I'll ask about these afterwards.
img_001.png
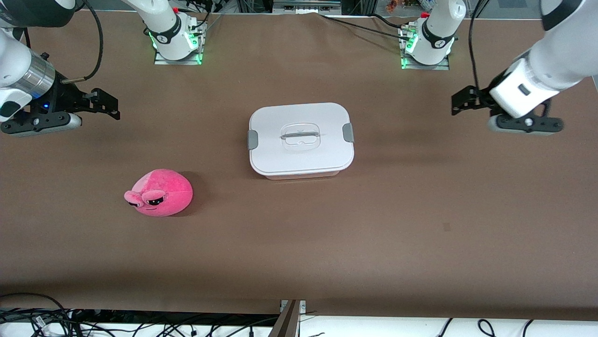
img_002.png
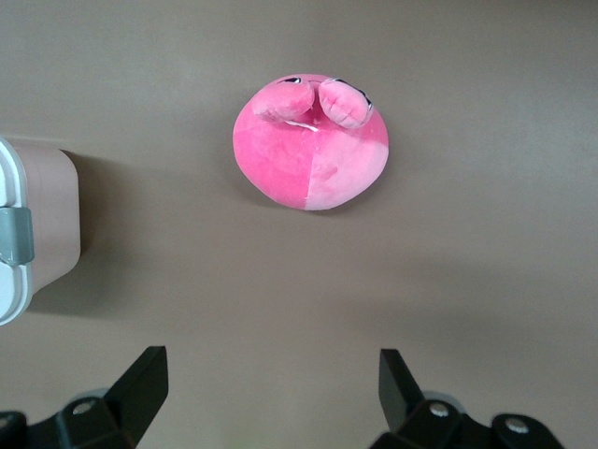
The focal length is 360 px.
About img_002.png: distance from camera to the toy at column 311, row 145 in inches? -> approximately 15in
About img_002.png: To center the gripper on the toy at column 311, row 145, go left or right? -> right
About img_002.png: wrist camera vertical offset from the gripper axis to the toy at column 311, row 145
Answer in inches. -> up by 5in
